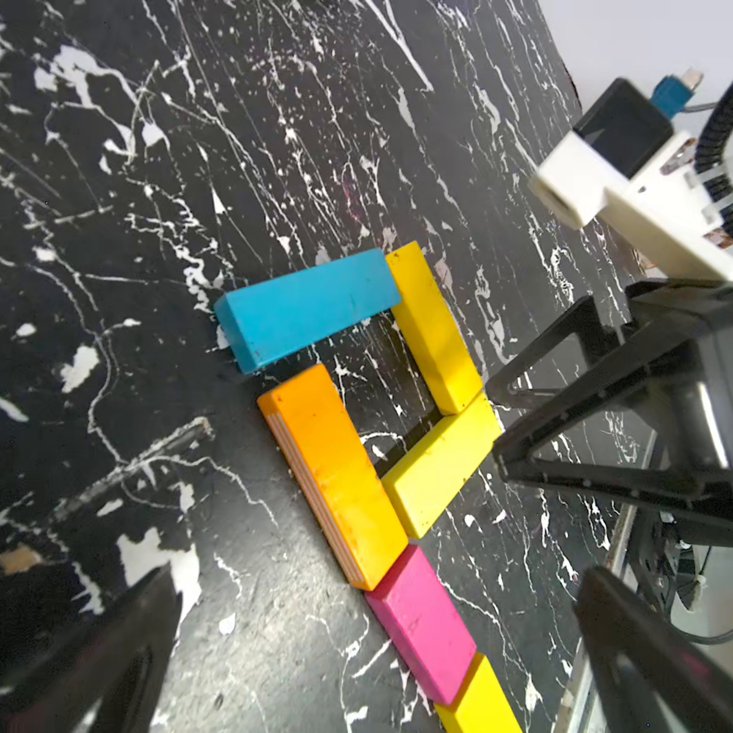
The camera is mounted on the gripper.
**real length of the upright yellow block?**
My estimate is 8.7 cm.

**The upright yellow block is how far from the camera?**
It's about 22.2 cm away.

